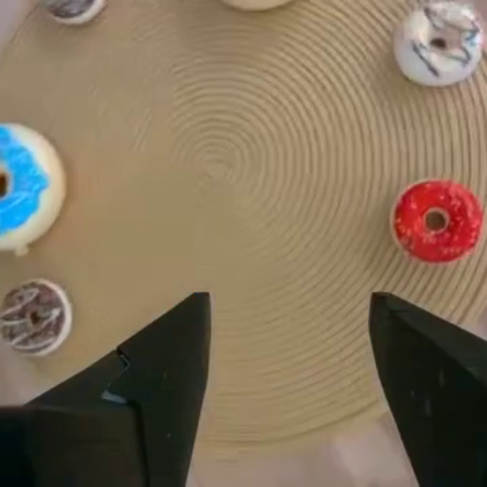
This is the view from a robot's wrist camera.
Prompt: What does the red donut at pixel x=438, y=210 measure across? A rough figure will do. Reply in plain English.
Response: About 5 centimeters across.

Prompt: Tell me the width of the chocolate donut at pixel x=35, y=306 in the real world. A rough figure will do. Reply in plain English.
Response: Best guess: 5 centimeters.

